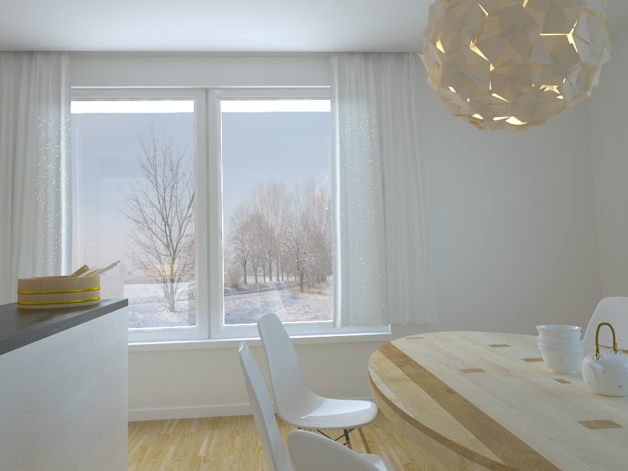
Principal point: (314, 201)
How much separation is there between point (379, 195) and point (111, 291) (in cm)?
213

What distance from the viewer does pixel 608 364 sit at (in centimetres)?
161

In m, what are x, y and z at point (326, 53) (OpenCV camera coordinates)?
(0.10, -1.17, 4.27)

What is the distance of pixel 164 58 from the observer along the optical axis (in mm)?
4166

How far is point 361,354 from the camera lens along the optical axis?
4.08m

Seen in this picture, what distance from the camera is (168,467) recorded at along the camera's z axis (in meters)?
3.03

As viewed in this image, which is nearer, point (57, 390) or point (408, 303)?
point (57, 390)

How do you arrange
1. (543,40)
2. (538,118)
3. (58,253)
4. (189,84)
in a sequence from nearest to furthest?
(543,40) < (538,118) < (58,253) < (189,84)

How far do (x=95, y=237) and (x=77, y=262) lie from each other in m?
0.23

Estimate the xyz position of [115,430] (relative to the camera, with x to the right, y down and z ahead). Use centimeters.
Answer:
(-99, 114, 270)

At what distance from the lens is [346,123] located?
4188 mm

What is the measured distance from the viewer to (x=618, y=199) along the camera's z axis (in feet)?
13.3

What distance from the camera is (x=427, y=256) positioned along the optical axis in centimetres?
412

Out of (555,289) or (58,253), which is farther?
(555,289)

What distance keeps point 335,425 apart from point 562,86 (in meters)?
1.56

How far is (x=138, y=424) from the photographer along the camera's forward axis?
151 inches

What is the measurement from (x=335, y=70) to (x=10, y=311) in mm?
2779

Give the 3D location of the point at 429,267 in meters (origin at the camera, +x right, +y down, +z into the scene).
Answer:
(0.88, 0.50, 4.11)

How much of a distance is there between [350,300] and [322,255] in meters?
0.42

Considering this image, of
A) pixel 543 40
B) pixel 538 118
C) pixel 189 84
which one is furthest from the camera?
pixel 189 84

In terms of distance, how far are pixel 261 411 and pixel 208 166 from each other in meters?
2.92

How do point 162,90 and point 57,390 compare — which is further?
point 162,90

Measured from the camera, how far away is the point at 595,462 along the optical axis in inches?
44.6
